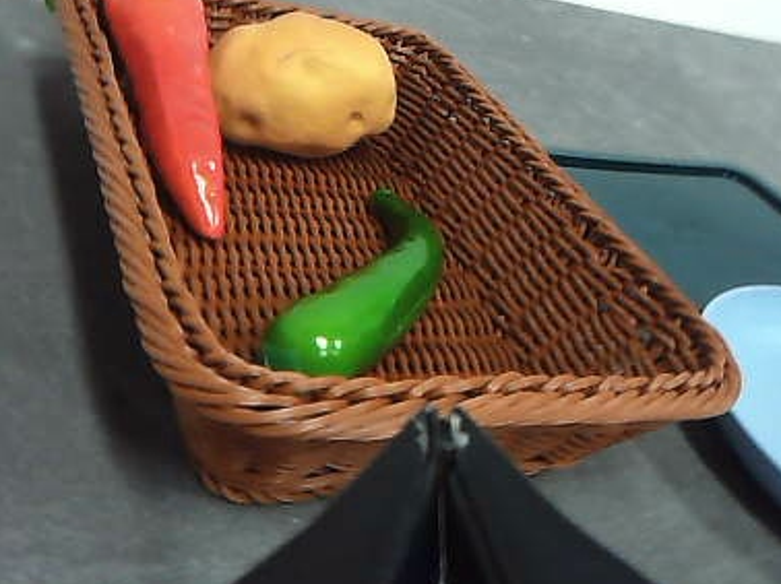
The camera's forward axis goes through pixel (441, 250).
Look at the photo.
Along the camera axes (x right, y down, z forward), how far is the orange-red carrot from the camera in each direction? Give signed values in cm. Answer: (-10.8, -6.6, 37.3)
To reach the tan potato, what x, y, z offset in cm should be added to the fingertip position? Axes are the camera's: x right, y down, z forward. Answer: (-6.1, -10.2, 28.3)
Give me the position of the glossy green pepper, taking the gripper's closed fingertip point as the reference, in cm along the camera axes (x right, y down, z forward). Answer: (-2.6, -1.1, 18.1)
